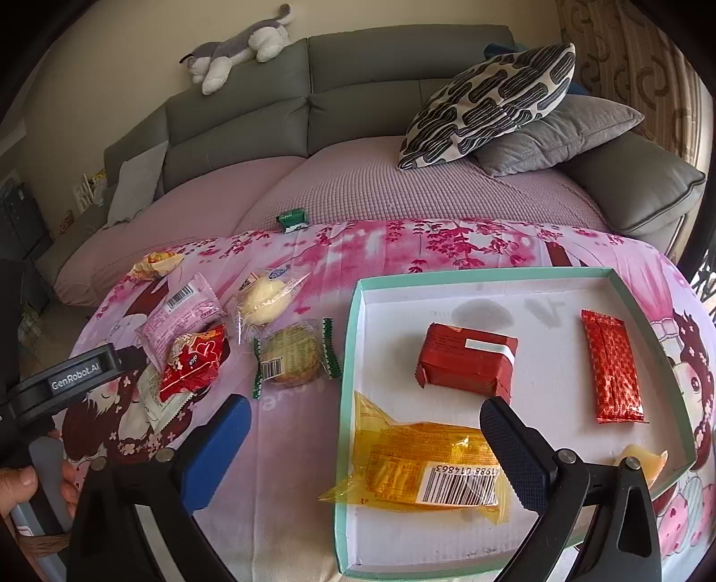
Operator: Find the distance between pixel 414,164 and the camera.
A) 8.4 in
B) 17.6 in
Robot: B) 17.6 in
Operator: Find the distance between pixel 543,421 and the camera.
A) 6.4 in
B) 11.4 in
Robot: A) 6.4 in
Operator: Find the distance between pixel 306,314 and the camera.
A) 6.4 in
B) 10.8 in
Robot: B) 10.8 in
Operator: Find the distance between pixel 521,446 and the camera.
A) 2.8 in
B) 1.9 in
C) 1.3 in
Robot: A) 2.8 in
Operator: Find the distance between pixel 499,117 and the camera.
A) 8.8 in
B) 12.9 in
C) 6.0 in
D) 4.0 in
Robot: B) 12.9 in
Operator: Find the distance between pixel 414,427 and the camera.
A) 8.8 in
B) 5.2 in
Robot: B) 5.2 in
